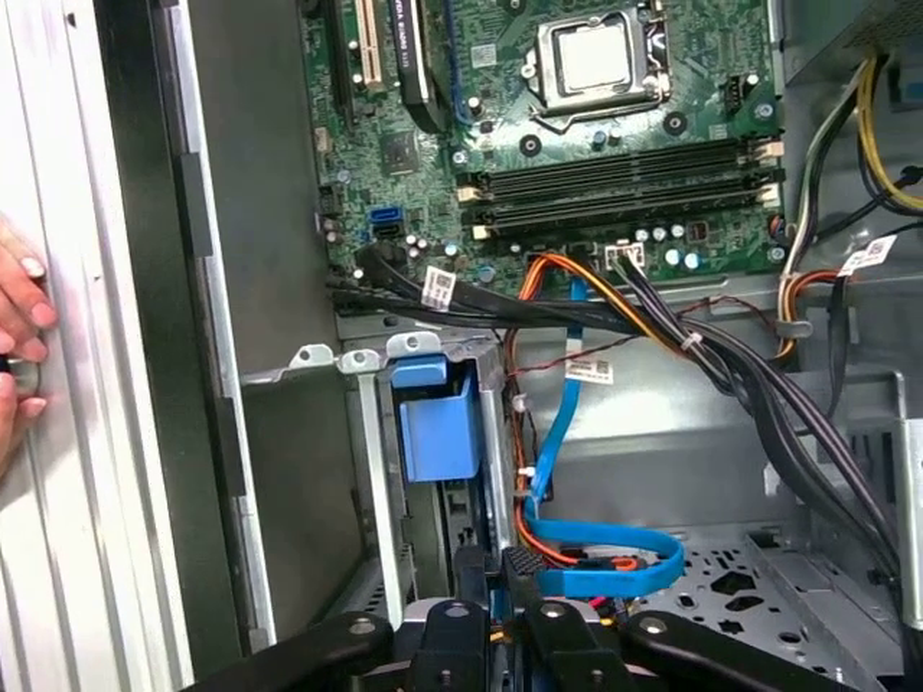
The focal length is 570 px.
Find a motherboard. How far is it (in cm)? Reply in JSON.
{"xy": [492, 133], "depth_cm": 31.0}
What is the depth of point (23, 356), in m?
0.370
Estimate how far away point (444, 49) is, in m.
0.281
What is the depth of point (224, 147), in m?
0.220
